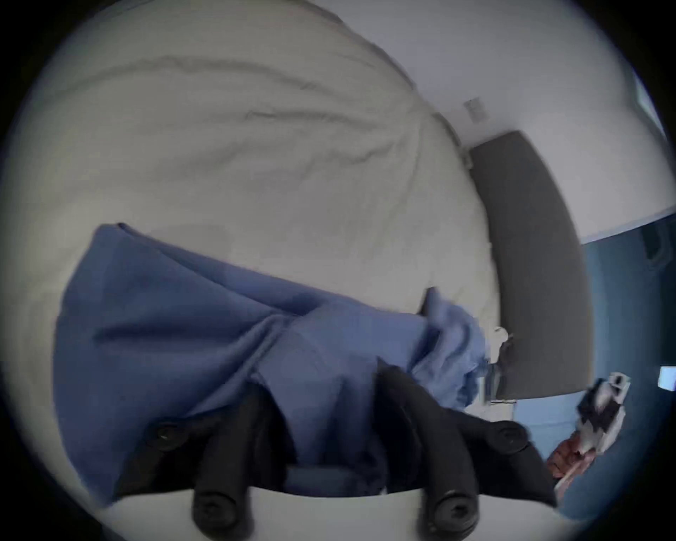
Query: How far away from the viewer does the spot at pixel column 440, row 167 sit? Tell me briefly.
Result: Approximately 29.4 centimeters.
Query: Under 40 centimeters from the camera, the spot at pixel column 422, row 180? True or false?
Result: true
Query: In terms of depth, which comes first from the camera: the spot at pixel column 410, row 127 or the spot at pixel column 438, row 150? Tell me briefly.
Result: The spot at pixel column 410, row 127.
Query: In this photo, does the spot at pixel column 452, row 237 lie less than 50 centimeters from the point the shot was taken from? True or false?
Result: true
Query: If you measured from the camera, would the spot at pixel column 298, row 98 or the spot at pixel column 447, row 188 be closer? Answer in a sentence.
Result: Pretty sure it's the spot at pixel column 298, row 98.
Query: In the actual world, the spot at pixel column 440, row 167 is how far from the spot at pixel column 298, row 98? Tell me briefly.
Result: Straight line: 28.1 centimeters.
